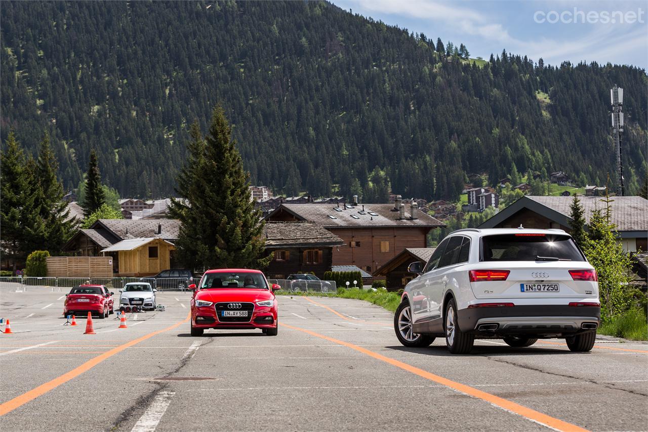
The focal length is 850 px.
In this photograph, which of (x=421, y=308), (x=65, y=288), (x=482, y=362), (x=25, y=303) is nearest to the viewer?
(x=482, y=362)

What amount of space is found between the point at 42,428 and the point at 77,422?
0.31m

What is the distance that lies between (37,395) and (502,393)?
4515 millimetres

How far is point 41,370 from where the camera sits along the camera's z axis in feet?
35.4

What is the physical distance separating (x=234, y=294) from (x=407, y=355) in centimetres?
733

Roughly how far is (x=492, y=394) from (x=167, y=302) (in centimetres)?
4708

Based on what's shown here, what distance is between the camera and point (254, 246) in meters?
74.3

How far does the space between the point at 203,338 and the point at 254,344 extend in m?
2.59

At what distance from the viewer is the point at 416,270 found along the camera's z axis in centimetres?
1392

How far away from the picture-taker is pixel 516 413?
6.96 m

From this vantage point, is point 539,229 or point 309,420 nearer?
point 309,420

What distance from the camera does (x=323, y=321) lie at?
32062mm

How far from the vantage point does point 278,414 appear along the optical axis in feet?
23.2

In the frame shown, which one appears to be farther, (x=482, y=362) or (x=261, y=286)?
(x=261, y=286)

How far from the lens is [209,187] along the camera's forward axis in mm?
73750

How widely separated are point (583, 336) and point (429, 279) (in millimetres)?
2454

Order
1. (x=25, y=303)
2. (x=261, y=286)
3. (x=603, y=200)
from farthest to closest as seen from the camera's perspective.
(x=25, y=303) → (x=603, y=200) → (x=261, y=286)

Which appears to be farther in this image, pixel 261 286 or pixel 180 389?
pixel 261 286

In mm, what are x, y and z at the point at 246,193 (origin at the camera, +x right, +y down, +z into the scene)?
(-6822, -1956, 74750)

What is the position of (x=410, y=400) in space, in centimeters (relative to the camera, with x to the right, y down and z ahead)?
(78, 167, 771)

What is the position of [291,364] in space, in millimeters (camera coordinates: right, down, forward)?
(-445, 2020, 11594)

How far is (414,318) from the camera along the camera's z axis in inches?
552

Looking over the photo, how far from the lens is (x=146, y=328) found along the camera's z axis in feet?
81.6
